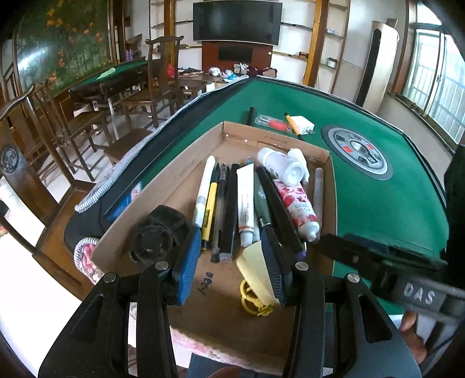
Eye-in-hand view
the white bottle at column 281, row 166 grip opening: 1.3 inches.
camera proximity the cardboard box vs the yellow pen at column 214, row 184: The cardboard box.
